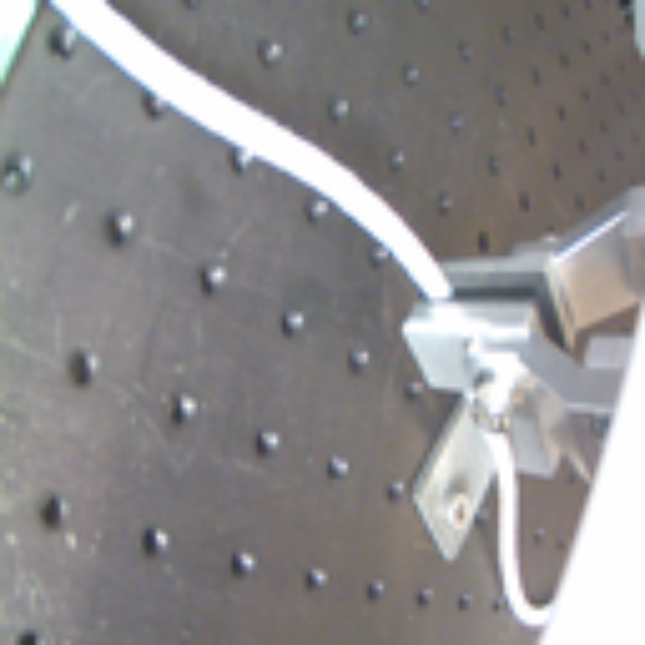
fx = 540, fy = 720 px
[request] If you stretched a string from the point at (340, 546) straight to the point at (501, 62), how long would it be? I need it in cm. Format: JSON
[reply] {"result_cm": 16.1}
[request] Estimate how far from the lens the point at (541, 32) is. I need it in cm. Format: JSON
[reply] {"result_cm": 23.3}
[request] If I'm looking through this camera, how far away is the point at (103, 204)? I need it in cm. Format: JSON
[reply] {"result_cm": 11.7}
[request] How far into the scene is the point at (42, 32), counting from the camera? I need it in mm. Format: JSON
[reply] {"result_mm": 107}
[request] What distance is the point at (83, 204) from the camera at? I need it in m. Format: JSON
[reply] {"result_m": 0.114}
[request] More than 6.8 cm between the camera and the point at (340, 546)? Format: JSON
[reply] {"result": true}
